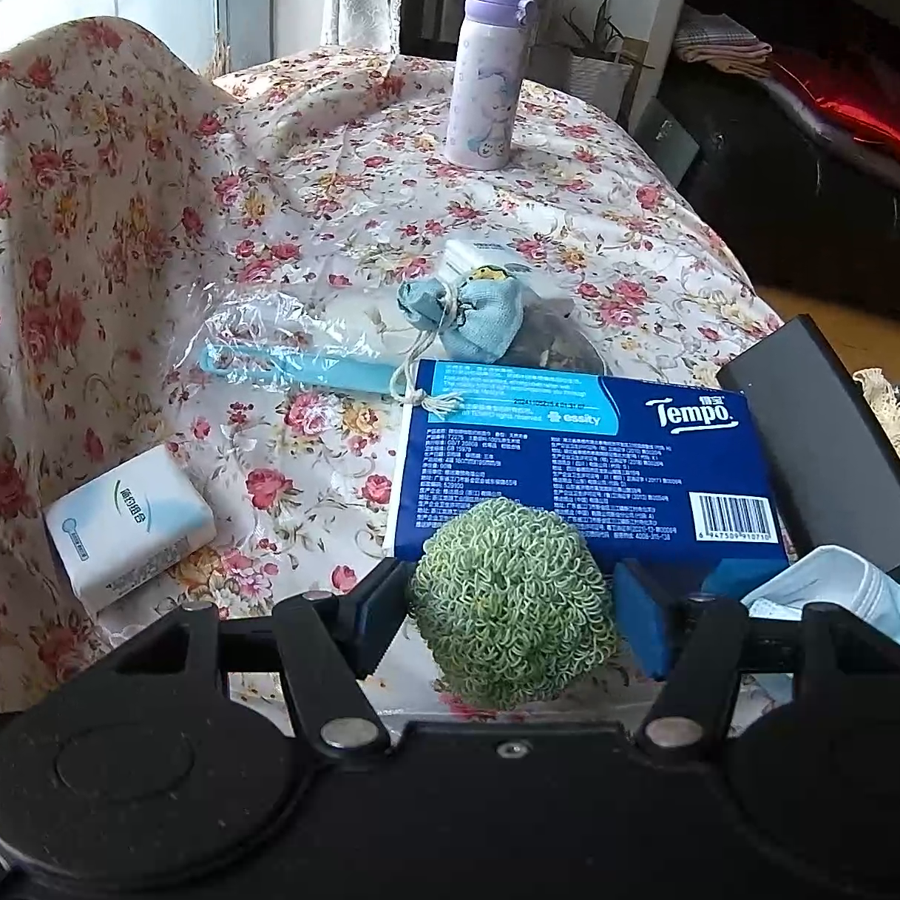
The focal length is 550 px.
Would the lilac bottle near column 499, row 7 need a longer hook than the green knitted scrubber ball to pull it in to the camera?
Yes

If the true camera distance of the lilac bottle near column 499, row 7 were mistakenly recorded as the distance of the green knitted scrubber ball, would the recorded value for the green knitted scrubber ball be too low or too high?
Too high

